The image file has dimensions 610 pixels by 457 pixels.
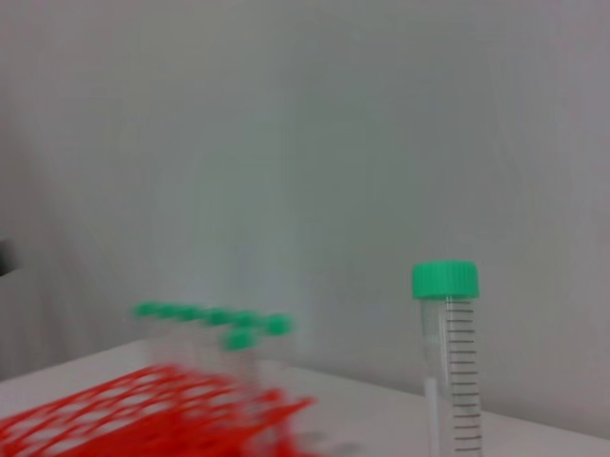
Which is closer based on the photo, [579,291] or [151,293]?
[579,291]

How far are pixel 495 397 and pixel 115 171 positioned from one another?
1.956ft

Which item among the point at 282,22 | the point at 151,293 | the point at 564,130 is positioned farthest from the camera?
the point at 151,293

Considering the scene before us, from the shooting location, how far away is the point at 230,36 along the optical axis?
0.634 metres

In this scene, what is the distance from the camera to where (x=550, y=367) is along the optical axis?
46.7cm

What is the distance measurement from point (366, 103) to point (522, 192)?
0.551 feet

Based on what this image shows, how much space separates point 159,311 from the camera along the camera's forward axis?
0.551m

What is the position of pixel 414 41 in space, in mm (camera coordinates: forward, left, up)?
(486, -86, 158)

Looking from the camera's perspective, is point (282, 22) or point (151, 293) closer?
point (282, 22)

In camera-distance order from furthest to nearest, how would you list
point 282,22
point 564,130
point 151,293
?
point 151,293 → point 282,22 → point 564,130

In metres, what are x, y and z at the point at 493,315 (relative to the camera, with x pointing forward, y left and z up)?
(0.488, -0.153, -0.072)

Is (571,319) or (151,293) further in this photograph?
(151,293)

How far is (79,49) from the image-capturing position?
829 mm

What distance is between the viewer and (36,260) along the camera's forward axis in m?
1.047

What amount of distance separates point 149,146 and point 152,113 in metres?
0.045

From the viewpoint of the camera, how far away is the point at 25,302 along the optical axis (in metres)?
1.109

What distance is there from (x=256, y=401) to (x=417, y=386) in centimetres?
20.8

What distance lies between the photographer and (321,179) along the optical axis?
587 millimetres

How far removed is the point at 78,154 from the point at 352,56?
0.533 meters

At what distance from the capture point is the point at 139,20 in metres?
0.735

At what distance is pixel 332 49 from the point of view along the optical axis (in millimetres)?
545

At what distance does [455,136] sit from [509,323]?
0.161m

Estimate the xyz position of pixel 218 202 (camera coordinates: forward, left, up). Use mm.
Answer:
(709, 114, 34)
